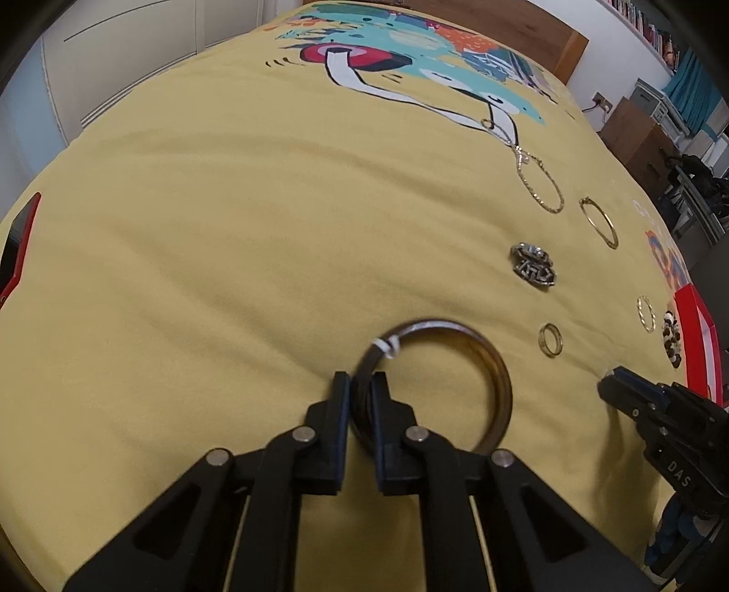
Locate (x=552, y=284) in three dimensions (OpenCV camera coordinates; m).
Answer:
(0.129, -0.016, 0.156)

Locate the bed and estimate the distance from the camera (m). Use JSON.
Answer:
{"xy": [227, 251], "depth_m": 0.130}

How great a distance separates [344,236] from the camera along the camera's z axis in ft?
0.47

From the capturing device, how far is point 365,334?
12.3cm

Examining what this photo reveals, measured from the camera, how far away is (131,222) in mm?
130

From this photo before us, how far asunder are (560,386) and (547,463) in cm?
4.5

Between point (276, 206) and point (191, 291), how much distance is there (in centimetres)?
6.7

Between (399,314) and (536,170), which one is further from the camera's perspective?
(536,170)

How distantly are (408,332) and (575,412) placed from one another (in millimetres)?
118

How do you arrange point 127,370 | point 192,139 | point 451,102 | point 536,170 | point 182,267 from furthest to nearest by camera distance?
point 451,102
point 536,170
point 192,139
point 182,267
point 127,370

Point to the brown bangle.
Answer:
[455,391]

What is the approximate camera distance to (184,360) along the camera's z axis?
105 millimetres

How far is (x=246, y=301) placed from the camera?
121mm

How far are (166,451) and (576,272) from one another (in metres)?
0.27

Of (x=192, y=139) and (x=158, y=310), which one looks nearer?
(x=158, y=310)

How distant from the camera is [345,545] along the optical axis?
0.273 ft

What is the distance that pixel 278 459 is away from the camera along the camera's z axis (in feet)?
0.22

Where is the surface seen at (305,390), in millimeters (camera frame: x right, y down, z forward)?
(-23, 34, 109)

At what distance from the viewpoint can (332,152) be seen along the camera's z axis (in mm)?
175
